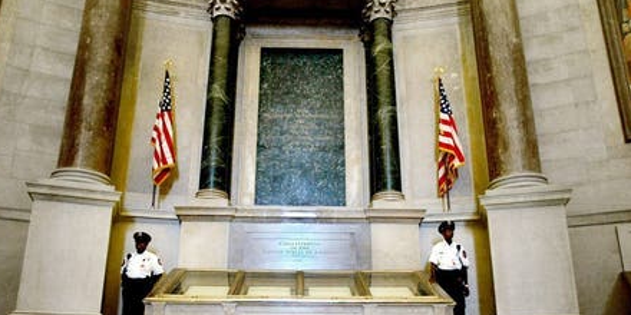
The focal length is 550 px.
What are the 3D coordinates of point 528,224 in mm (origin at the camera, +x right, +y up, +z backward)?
(2682, -839, -6995)

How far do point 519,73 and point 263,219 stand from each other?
14.8 ft

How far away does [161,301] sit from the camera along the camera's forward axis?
601 cm

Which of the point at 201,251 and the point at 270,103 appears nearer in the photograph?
the point at 201,251

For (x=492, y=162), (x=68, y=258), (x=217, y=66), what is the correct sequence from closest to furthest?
(x=68, y=258) < (x=492, y=162) < (x=217, y=66)

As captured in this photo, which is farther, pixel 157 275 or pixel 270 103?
pixel 270 103

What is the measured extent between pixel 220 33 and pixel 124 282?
4.72 metres

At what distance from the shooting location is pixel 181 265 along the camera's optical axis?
8409 mm

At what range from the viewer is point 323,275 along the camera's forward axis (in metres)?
7.15

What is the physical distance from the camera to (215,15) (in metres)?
9.80

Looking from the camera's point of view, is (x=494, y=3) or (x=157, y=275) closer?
(x=157, y=275)

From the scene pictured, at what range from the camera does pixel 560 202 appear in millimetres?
6911

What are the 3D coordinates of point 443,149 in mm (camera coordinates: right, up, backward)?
(2069, 129, -8904)

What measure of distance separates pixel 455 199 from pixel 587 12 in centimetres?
383

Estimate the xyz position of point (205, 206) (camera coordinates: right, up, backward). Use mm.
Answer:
(-1719, -774, -8578)

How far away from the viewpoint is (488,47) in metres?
8.51

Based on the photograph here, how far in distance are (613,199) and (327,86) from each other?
5.09 metres

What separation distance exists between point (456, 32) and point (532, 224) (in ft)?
15.0

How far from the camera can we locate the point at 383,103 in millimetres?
9439

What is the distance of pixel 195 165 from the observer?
944cm

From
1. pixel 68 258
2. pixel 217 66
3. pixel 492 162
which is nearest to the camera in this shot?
pixel 68 258

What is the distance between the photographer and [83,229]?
6840 millimetres

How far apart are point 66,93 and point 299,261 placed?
4705mm
